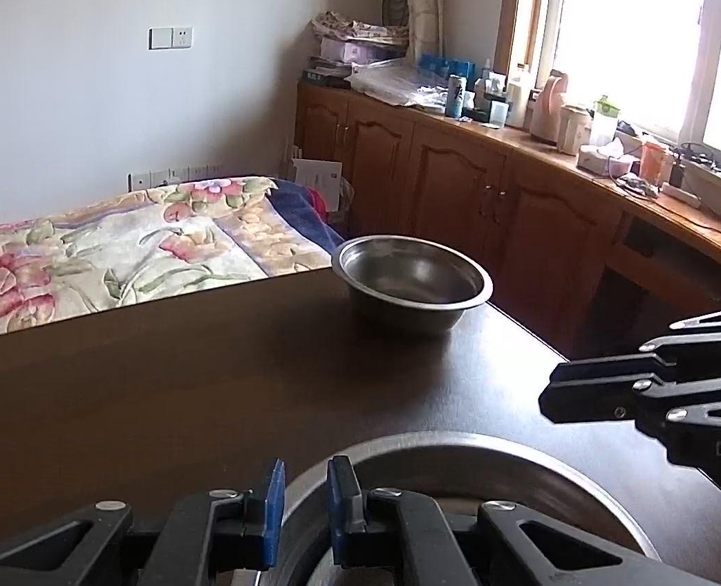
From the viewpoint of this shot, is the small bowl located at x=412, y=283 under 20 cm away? no
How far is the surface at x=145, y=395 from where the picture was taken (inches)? ~11.8 in
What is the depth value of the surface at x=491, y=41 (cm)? ~176.0 cm
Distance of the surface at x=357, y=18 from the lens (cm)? ~214.4 cm
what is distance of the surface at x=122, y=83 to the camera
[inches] ~67.7 in
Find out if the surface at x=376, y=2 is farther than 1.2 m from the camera yes
